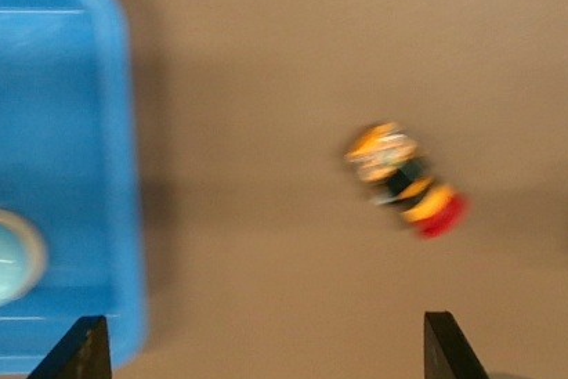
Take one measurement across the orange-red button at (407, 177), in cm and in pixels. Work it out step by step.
True size ≈ 4.2 cm
Endpoints: (378, 204), (426, 161)
Size in pixels = sqrt((426 - 378)^2 + (204 - 161)^2) = 64 px
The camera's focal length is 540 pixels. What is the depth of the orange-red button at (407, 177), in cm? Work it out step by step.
Depth = focal length * true size / size in pixels = 540 * 4.2 / 64 = 35.4 cm
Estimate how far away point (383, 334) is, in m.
0.393
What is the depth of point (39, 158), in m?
0.355
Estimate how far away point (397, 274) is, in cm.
38.4
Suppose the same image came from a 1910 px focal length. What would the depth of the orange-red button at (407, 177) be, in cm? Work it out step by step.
Depth = focal length * true size / size in pixels = 1910 * 4.2 / 64 = 125.3 cm
